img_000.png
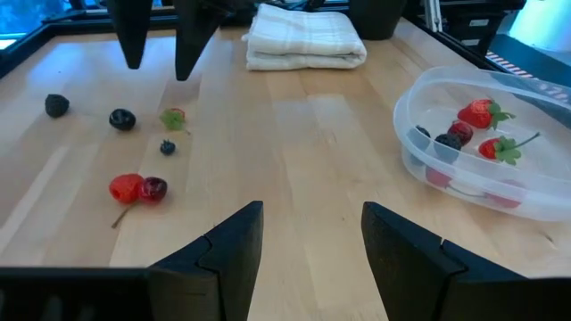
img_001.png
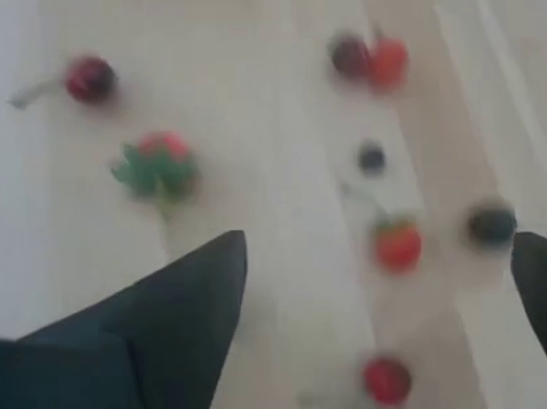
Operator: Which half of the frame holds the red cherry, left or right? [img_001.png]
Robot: Right
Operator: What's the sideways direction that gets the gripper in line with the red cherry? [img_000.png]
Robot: Left
